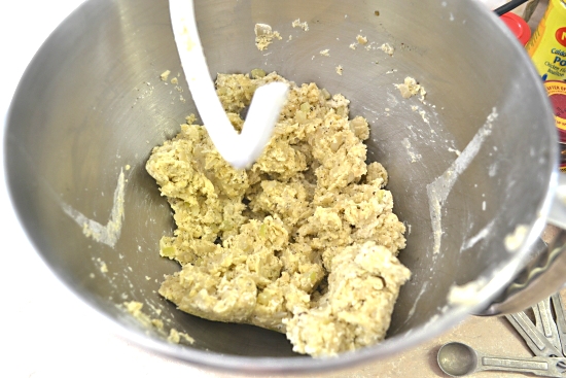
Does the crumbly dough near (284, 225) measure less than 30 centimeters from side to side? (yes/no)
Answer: yes
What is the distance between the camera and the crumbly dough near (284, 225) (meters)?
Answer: It's roughly 0.329 meters from the lens.
